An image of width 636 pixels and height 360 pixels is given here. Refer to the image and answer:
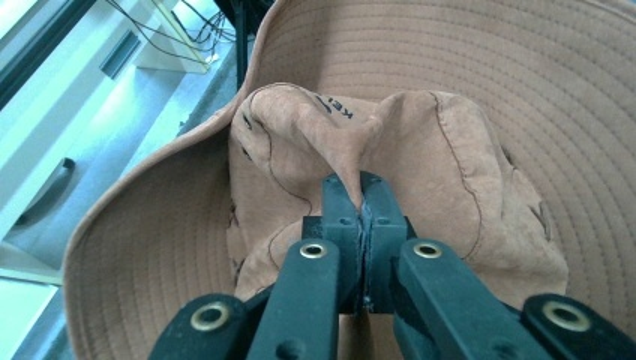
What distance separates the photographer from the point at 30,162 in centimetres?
114.6

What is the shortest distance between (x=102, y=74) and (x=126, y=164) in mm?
463

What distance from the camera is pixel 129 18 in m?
1.27

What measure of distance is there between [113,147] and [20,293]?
2.466 ft

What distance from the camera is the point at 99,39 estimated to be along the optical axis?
4.008ft

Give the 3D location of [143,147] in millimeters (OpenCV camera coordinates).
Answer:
(-860, -160, 1594)

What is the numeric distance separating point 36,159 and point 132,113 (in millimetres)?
646

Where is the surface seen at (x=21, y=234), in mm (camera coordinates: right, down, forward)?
(-1435, 264, 1565)

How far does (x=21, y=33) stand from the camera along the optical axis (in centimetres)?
99.7

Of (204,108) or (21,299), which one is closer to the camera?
(21,299)

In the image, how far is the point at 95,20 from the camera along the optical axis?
118.5cm

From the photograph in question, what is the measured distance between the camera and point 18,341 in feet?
3.94

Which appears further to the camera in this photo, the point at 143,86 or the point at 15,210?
the point at 143,86

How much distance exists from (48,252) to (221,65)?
1.20 m

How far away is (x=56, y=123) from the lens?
118.4 cm

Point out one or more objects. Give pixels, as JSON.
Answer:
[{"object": "hat", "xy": [449, 98]}]

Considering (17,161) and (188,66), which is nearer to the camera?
(17,161)

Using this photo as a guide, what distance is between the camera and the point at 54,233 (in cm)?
151.1
